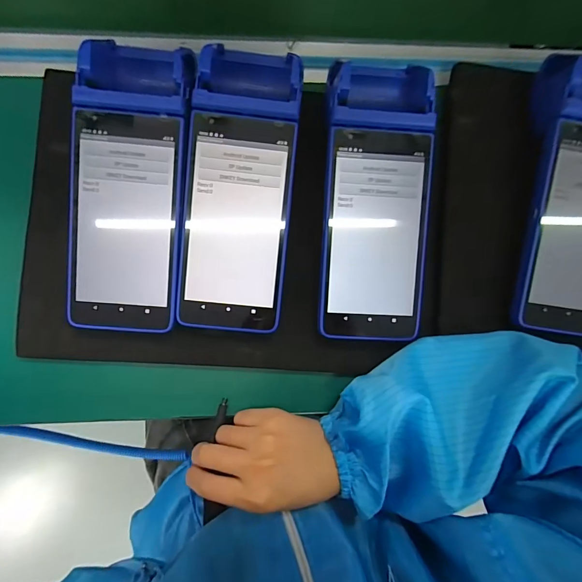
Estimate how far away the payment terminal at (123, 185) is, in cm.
27.2
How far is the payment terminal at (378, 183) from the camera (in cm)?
28.5
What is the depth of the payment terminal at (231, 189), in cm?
27.9
